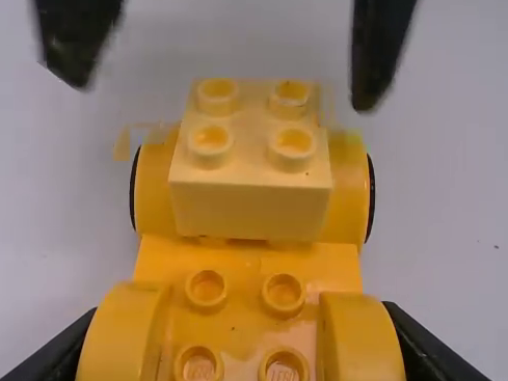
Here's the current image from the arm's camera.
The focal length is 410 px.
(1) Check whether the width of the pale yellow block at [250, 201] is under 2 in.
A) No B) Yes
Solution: B) Yes
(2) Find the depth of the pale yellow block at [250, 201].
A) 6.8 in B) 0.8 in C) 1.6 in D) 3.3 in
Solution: D) 3.3 in
